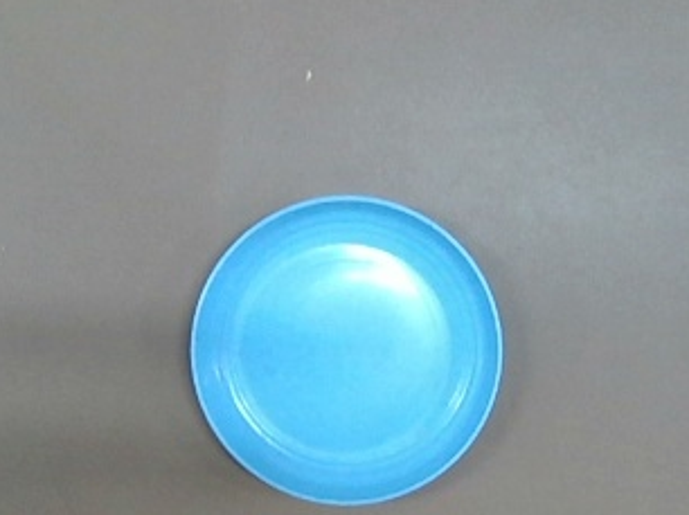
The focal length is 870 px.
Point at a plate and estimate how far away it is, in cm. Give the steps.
Position in the image: (347, 327)
Endpoints: (192, 350), (500, 350)
Size in the image = 500 - 192 = 308 px
Real size ≈ 19.6 cm
Depth = focal length * real size / size in the image = 870 * 19.6 / 308 = 55.4 cm
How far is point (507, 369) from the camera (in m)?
0.57
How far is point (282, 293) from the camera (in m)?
0.56
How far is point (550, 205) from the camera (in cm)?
56.1
